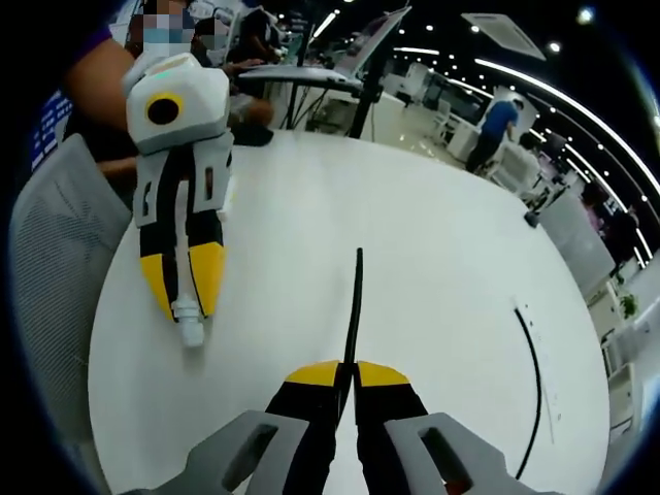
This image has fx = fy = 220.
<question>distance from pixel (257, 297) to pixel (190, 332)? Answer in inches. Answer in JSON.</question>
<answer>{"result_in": 3.2}</answer>
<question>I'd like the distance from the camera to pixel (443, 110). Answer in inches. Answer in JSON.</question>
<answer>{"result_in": 131.3}</answer>
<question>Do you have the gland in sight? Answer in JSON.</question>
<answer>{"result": true}</answer>
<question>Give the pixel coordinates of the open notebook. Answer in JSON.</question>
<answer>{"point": null}</answer>
